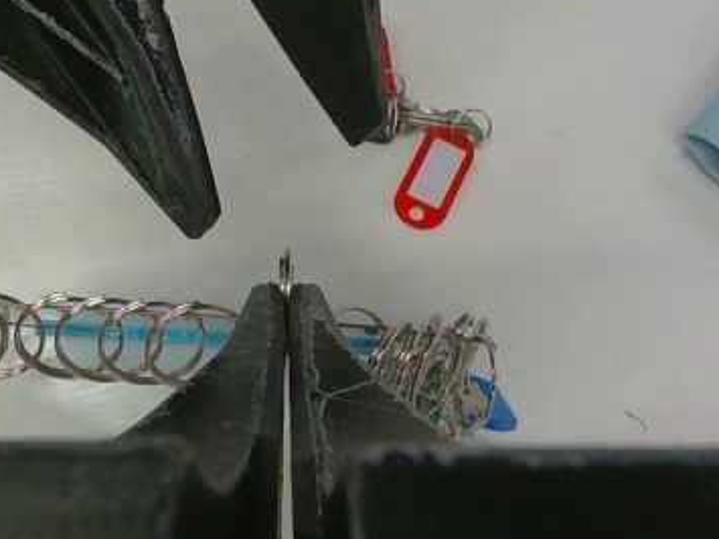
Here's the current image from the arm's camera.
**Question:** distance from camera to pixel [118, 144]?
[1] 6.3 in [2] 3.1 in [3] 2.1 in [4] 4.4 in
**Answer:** 1

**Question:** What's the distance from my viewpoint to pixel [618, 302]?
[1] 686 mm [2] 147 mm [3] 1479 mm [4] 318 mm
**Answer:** 4

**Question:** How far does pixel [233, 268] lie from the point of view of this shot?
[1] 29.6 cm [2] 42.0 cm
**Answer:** 1

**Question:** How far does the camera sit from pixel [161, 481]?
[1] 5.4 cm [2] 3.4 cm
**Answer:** 2

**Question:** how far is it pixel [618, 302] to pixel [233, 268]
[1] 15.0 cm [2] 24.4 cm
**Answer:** 1

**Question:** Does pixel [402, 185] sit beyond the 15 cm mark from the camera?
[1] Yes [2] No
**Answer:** 1

